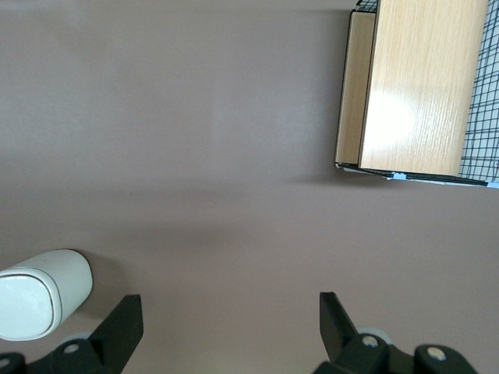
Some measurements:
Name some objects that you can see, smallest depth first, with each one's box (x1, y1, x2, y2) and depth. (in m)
- light wooden cabinet: [335, 0, 489, 176]; 0.450 m
- white trash can: [0, 249, 93, 341]; 0.514 m

